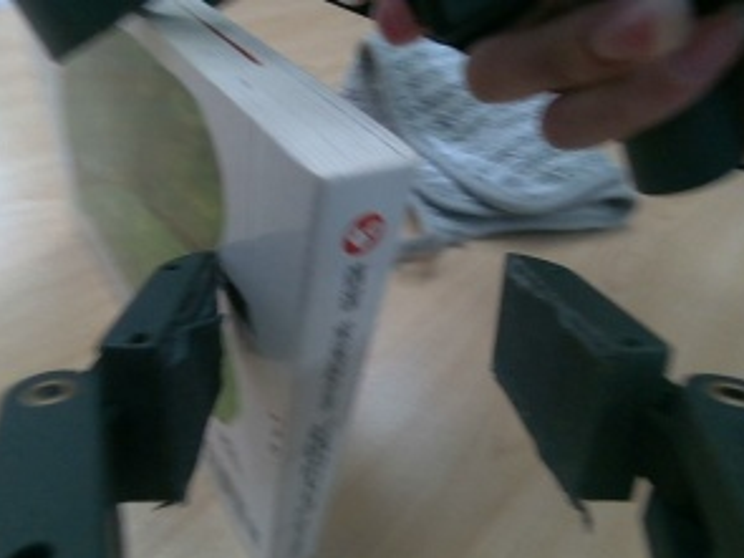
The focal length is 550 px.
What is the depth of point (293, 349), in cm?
10.0
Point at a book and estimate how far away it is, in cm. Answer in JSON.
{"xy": [230, 160], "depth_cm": 9.1}
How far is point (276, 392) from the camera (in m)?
0.110
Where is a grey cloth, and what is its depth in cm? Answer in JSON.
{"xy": [498, 183], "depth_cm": 28.3}
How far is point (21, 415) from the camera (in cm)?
6.8
